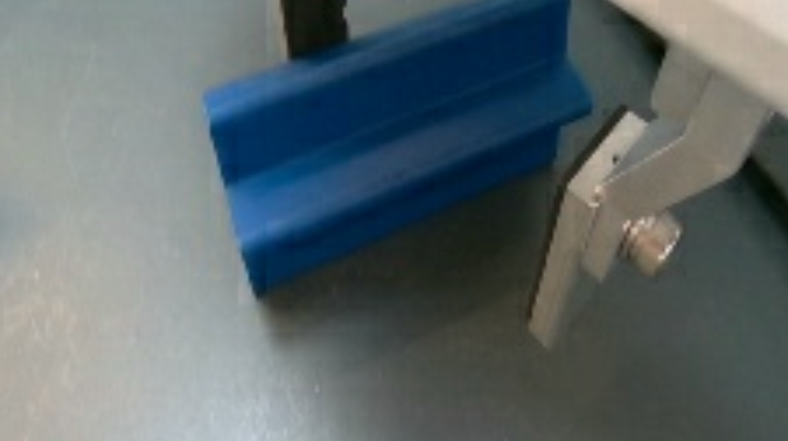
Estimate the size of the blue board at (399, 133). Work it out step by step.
True size ≈ 9.9 cm
Edges: (227, 195), (574, 71)
Size in the image = sqrt((574 - 227)^2 + (195 - 71)^2) = 368 px
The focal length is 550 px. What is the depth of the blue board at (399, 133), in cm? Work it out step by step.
Depth = focal length * true size / size in the image = 550 * 9.9 / 368 = 14.8 cm
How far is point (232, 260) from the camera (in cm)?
15.9
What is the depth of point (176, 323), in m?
0.15
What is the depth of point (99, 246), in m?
0.16
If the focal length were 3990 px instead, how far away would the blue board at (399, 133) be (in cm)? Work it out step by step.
Depth = focal length * true size / size in the image = 3990 * 9.9 / 368 = 107.3 cm
